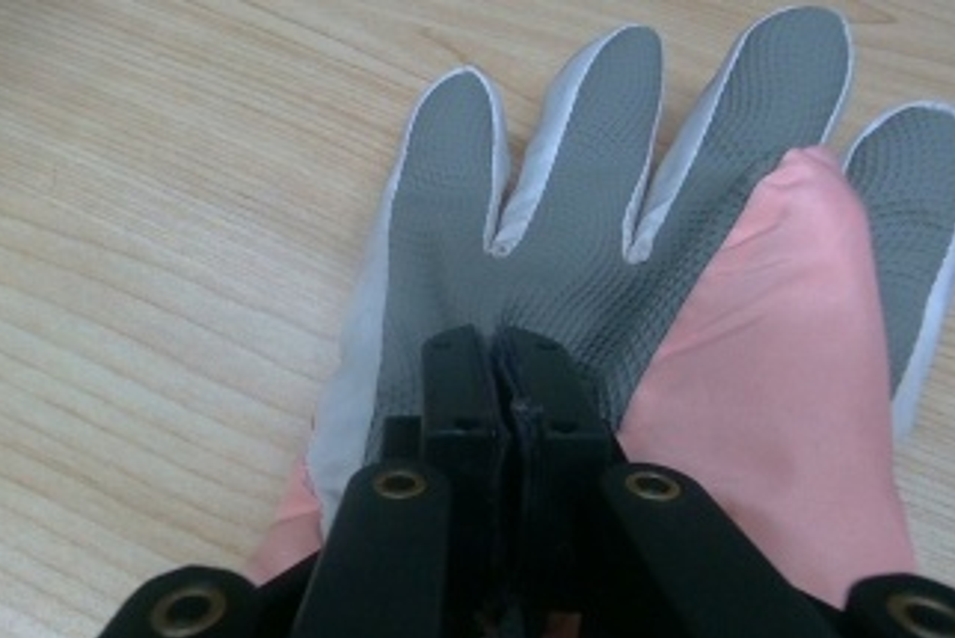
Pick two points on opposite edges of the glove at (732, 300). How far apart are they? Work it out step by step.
Actual size ≈ 9.2 cm
Endpoints: (358, 283), (942, 311)
Size in the image = sqrt((942 - 358)^2 + (311 - 283)^2) = 585 px
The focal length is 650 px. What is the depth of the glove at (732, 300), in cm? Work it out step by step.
Distance from the camera = focal length * actual size / size in the image = 650 * 9.2 / 585 = 10.2 cm
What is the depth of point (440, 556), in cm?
6.0
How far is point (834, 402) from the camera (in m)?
0.09
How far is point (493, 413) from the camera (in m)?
0.08
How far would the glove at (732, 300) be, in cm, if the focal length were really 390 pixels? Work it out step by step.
Distance from the camera = focal length * actual size / size in the image = 390 * 9.2 / 585 = 6.1 cm
